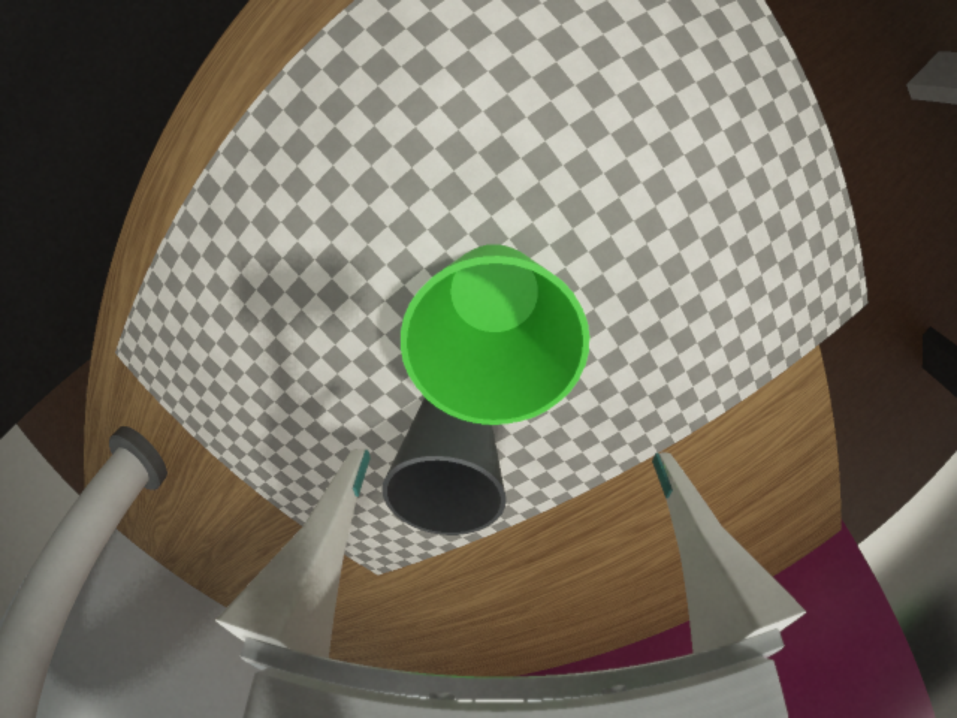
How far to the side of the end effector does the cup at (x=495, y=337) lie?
0.2 in to the left
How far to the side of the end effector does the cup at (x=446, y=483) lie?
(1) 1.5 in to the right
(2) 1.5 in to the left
(2) 1.5 in to the left
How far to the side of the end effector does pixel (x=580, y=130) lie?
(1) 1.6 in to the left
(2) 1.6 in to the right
(2) 1.6 in to the right
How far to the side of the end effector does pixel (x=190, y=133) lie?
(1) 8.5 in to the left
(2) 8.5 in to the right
(1) 8.5 in to the left
